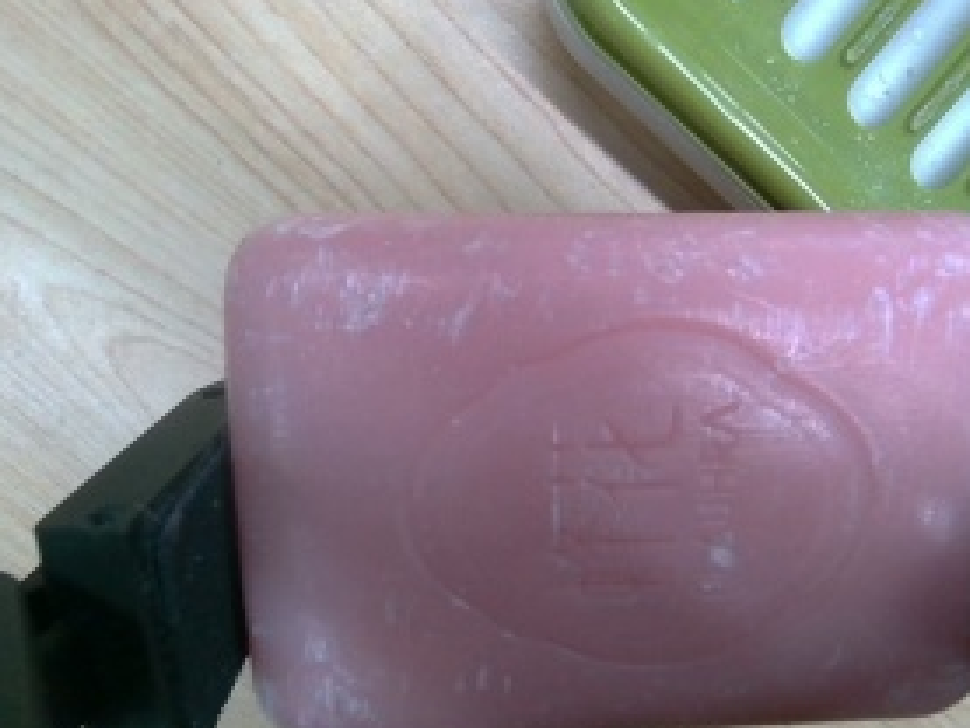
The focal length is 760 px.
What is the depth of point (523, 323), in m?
0.064
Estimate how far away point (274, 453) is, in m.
0.066
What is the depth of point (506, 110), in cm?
14.7
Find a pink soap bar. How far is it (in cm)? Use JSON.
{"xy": [625, 435], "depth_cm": 6.5}
